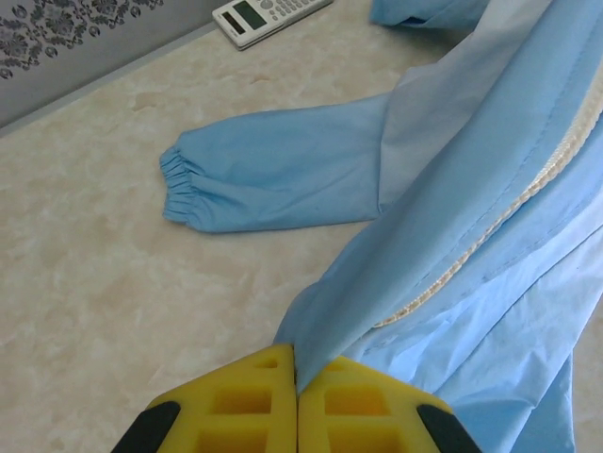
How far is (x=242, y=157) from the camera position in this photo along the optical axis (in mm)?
436

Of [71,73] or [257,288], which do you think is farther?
[71,73]

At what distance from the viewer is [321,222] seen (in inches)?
16.73

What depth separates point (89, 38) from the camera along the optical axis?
0.480 m

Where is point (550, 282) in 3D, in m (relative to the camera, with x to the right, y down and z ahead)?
(0.239, 0.050, 0.343)

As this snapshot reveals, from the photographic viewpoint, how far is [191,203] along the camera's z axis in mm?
423

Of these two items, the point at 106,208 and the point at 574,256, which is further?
the point at 106,208

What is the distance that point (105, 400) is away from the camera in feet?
1.203

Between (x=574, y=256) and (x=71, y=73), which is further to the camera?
(x=71, y=73)

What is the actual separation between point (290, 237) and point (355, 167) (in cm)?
10.9

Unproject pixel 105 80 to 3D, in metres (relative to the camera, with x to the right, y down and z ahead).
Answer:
(-0.266, -0.208, 0.514)

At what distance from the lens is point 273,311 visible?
1.299ft

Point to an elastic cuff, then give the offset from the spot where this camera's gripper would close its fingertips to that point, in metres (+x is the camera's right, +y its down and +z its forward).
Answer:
(180, 184), offset (-0.135, -0.087, 0.340)

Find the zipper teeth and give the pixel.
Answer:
[499, 217]

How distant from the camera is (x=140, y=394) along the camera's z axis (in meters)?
0.369

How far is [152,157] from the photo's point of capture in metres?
0.462

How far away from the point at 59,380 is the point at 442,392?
37.0cm

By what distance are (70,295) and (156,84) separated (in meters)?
0.293

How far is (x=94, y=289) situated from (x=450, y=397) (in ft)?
1.227
